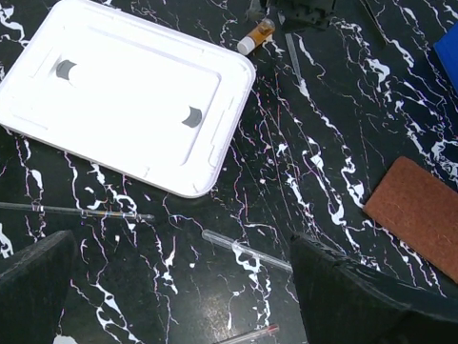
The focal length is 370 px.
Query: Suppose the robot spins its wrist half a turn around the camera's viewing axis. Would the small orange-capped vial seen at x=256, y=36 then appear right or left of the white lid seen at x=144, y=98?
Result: left
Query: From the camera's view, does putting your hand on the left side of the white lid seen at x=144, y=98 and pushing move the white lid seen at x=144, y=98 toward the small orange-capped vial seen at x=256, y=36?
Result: yes
